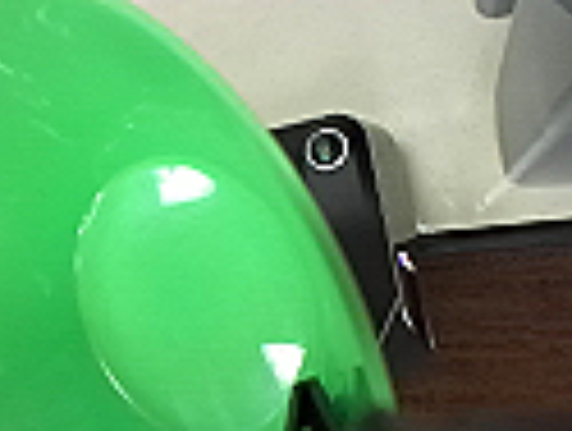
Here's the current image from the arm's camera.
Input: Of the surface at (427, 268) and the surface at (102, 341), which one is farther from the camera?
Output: surface at (427, 268)
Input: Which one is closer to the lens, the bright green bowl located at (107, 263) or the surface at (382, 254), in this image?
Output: bright green bowl located at (107, 263)
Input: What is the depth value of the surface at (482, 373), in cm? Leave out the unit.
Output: 70.5
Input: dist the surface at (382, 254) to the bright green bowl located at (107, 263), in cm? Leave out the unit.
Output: 43.2
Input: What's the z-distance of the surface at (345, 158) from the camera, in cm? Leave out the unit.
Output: 57.3
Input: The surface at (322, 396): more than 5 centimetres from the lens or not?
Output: yes
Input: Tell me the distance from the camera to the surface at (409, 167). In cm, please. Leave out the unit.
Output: 78.8
